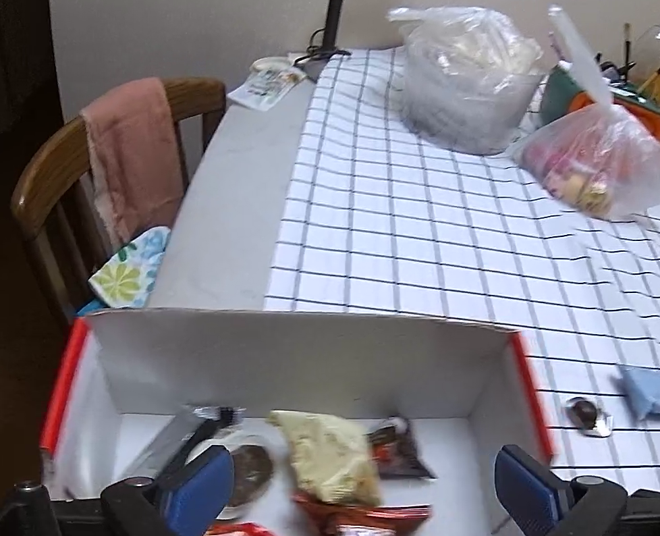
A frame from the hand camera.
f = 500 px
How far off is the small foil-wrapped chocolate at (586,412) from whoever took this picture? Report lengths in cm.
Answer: approximately 38.1 centimeters
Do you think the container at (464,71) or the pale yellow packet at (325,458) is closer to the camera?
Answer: the pale yellow packet
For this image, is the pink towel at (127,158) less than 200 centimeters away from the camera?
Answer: yep
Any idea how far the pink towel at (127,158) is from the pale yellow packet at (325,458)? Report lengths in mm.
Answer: approximately 604 millimeters
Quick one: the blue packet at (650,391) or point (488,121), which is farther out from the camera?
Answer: point (488,121)
